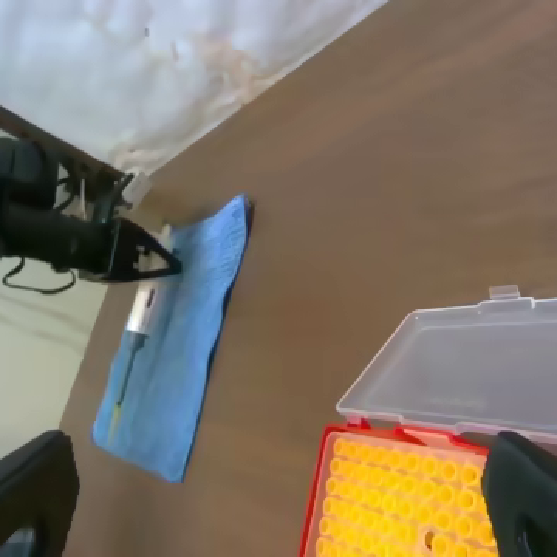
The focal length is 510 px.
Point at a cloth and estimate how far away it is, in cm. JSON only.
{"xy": [180, 364], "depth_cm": 55.9}
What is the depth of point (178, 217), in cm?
75.8
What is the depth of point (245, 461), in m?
0.403
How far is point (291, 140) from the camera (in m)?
0.543
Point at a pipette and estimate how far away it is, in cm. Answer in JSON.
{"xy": [141, 310], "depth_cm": 62.0}
